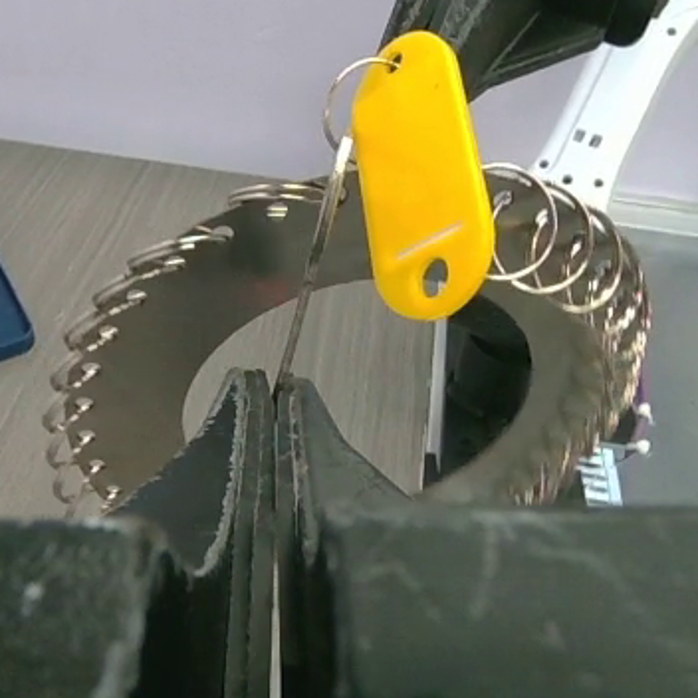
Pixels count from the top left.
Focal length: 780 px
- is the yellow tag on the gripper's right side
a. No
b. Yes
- b
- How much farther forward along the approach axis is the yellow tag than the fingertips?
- 0.4 inches.
